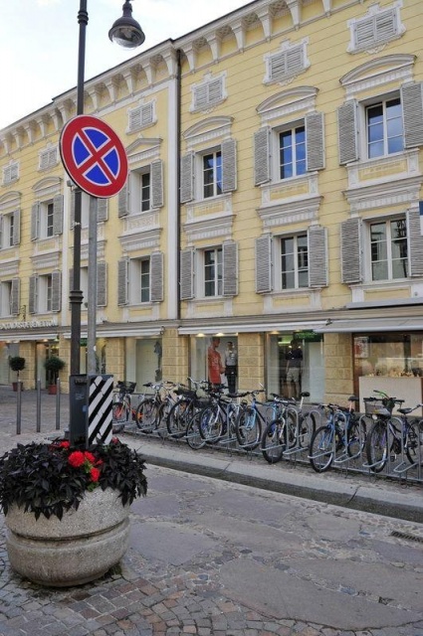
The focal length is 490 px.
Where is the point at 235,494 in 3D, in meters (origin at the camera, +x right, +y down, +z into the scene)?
(0.31, 2.32, 6.50)

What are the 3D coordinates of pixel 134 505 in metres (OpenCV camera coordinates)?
(-0.92, 2.24, 5.92)

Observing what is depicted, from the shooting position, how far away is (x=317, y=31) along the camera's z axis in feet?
48.1

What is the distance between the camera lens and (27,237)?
23375mm

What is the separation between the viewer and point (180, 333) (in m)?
16.9

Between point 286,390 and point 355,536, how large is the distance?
10.2 m

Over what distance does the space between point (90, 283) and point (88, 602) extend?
8.81ft

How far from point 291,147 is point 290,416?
969 centimetres

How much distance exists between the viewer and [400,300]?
39.4 feet

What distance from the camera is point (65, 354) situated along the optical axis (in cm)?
2125

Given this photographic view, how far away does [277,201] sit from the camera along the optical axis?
15039mm

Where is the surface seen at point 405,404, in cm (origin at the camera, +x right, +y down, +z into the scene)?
(492, 221, 1255)

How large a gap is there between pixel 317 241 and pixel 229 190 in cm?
370

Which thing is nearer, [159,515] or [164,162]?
[159,515]

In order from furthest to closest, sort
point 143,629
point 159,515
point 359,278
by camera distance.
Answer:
point 359,278 → point 159,515 → point 143,629

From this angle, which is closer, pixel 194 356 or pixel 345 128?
pixel 345 128

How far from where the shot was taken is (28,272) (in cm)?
2308

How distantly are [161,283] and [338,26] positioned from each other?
962 centimetres

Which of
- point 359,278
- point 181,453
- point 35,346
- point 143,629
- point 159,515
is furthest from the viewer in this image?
point 35,346

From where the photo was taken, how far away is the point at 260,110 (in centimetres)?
1556

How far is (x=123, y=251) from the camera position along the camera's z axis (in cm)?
1895

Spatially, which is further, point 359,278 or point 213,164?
point 213,164

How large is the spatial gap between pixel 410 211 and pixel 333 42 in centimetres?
576
